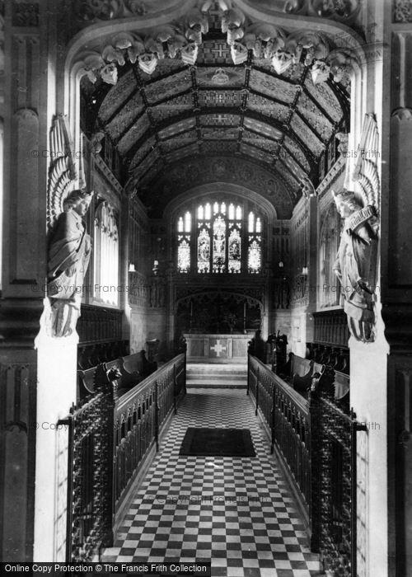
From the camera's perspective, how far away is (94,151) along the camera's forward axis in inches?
405

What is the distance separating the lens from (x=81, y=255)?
367cm

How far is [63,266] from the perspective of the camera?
347cm

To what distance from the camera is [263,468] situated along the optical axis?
21.2 feet

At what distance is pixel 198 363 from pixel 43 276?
12.4 metres

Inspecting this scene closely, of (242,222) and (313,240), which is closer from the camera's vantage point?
(313,240)

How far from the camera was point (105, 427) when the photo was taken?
4.31 metres

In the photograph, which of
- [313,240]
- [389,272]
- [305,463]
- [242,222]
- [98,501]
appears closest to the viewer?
[389,272]

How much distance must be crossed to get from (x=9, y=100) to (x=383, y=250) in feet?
10.0

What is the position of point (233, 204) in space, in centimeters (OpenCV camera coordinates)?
(111, -337, 1822)

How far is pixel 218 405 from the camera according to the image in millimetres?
10703

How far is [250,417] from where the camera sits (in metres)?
9.58

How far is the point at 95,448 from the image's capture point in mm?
4156

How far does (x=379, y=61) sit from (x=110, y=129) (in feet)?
30.5

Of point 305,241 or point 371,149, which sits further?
point 305,241

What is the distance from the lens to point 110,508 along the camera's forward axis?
426 cm

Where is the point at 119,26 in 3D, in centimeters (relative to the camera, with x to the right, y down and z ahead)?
(-70, -212, 366)

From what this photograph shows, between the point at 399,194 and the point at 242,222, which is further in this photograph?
the point at 242,222

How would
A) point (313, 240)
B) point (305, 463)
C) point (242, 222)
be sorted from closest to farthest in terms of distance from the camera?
point (305, 463) → point (313, 240) → point (242, 222)

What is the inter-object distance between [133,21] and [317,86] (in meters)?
7.35

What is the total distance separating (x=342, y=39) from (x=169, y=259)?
14.7 m

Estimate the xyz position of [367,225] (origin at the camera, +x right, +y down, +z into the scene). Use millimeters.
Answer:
(1204, -471, 3379)

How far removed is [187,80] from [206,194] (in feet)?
23.5
